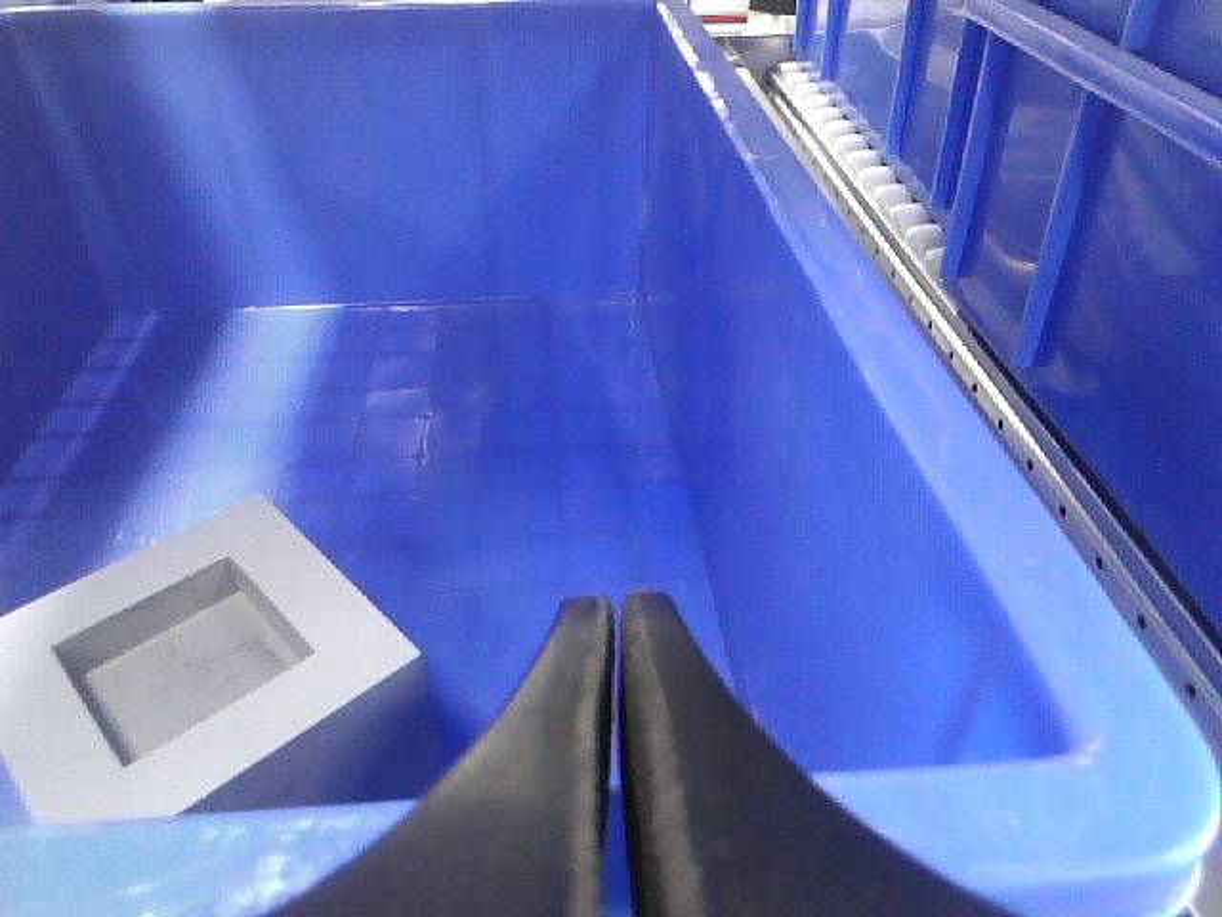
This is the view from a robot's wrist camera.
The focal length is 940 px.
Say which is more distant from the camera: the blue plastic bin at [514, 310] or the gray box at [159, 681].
The blue plastic bin

